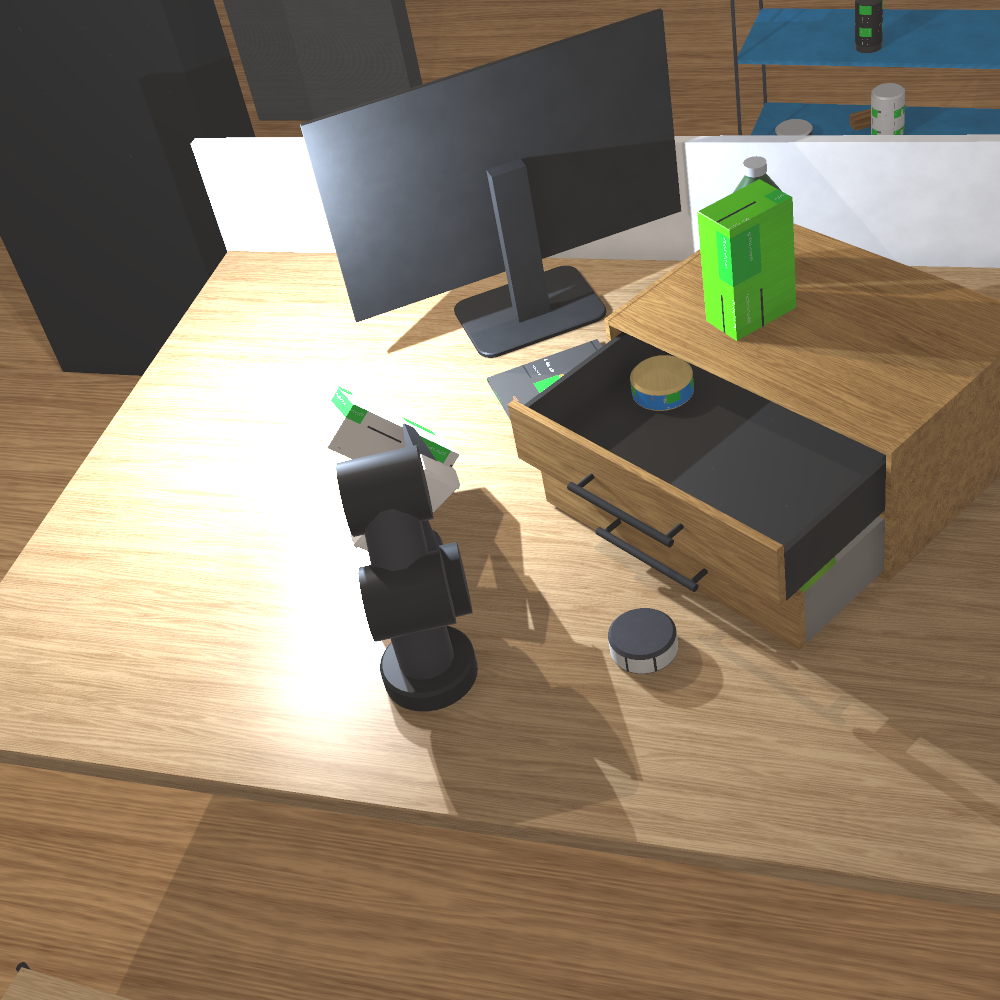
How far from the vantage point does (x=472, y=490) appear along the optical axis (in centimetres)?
211.9

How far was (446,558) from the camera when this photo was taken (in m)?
1.809

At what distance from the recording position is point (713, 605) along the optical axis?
1885mm

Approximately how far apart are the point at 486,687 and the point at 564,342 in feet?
2.301

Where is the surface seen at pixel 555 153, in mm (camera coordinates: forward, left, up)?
(2242, -84, 526)

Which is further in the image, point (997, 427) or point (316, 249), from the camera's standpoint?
point (316, 249)

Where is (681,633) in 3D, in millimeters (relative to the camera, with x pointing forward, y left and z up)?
(1859, -229, -168)

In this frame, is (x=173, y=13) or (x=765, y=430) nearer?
(x=765, y=430)

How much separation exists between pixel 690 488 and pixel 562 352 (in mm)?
499

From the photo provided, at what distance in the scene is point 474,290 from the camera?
2486 mm

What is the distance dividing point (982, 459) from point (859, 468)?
0.179 meters

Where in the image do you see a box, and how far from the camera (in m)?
(370, 429), 1.973 m

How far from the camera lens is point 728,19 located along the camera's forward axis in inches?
197.35

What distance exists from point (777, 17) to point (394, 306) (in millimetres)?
1566

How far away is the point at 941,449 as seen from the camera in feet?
5.936

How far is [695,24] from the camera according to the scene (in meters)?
5.025

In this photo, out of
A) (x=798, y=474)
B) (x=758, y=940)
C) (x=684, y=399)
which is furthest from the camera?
(x=758, y=940)

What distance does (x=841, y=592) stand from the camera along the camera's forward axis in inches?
71.39
